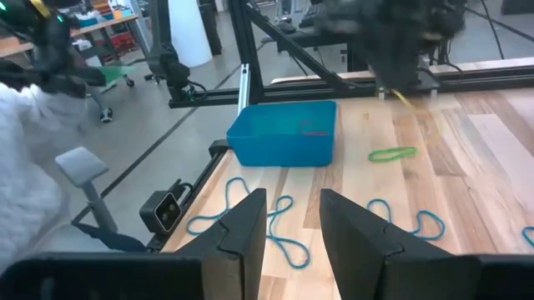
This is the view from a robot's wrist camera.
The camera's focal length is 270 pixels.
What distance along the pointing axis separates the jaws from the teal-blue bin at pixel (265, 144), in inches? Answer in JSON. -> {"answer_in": 13.1}
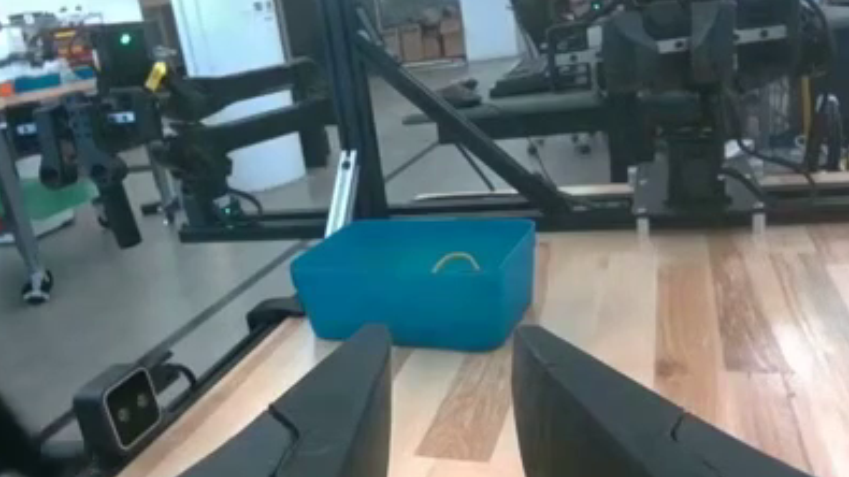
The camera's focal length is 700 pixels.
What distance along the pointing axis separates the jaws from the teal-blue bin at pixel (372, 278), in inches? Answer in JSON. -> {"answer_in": 15.4}
